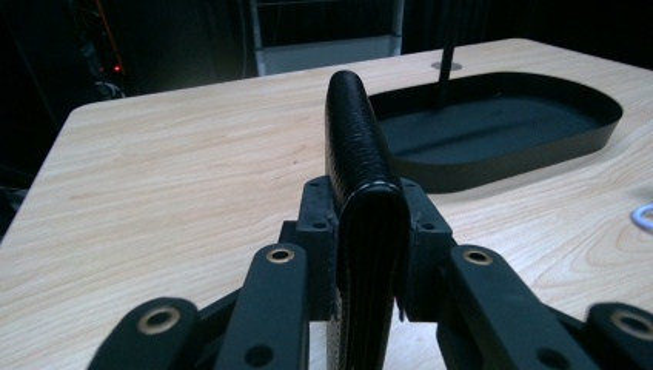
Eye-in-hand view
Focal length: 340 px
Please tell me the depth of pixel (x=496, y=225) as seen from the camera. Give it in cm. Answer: 25.0 cm, roughly.
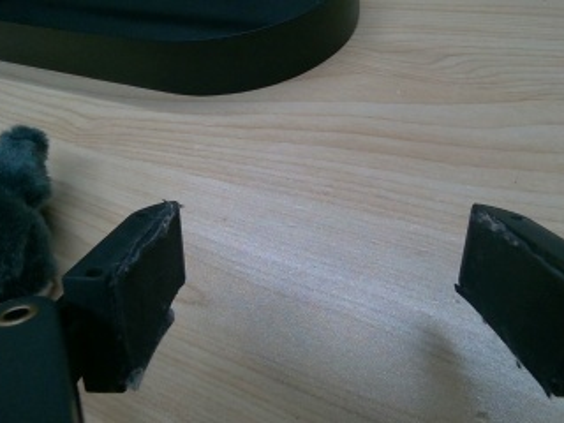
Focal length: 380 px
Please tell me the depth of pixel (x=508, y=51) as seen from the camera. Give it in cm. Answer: 18.5 cm, roughly.
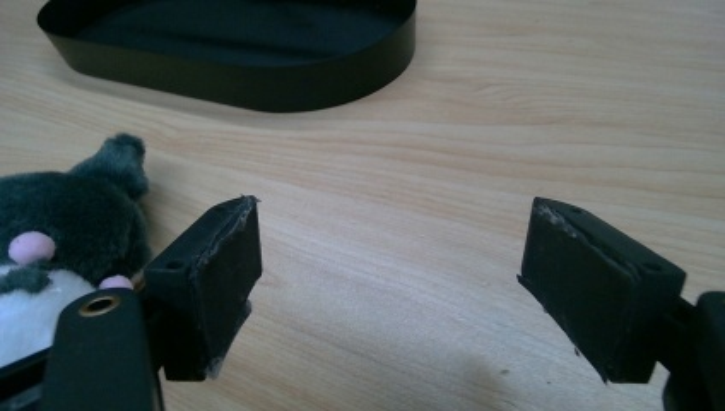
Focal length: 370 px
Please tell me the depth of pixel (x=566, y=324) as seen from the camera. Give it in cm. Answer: 8.2 cm, roughly.
